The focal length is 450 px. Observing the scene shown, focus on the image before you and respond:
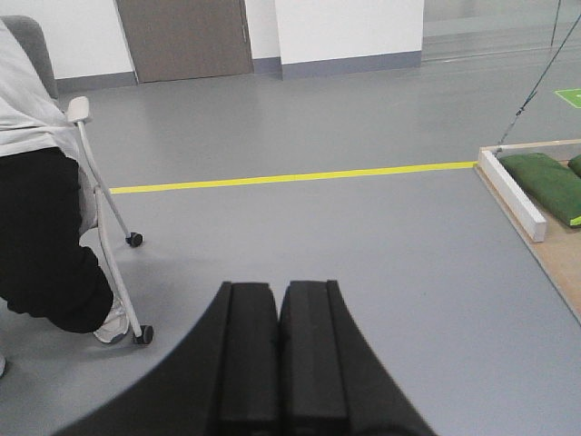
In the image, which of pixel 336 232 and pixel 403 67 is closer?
pixel 336 232

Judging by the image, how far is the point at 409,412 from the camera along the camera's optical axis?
0.085 m

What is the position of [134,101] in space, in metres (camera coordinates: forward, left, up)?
(3.183, 1.025, 0.673)

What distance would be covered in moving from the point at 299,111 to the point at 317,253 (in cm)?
134.0

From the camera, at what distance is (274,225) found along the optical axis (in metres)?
1.694

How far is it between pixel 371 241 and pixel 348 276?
196 mm

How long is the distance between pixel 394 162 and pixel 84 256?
140.0 centimetres

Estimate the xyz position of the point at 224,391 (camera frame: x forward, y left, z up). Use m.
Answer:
(0.088, 0.011, -0.038)

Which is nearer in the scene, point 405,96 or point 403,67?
point 405,96

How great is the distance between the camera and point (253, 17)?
3.248 m

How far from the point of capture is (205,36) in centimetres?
334.1

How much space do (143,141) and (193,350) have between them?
8.507ft

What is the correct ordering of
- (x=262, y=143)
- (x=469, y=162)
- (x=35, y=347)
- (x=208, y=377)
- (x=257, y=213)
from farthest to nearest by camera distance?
(x=262, y=143), (x=469, y=162), (x=257, y=213), (x=35, y=347), (x=208, y=377)

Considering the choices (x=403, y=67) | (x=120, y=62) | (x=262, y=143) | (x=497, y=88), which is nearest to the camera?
(x=262, y=143)

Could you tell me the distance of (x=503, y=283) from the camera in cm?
131.1

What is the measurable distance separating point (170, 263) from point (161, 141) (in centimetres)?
112.8

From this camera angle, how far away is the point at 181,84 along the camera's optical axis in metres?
3.422

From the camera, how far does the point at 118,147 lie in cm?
251.7

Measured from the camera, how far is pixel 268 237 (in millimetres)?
1636

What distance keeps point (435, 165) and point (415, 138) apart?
288 millimetres

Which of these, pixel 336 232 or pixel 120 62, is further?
pixel 120 62

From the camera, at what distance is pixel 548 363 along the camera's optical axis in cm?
107.4

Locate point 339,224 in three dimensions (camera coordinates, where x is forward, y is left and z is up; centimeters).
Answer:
(164.9, -21.9, -10.3)
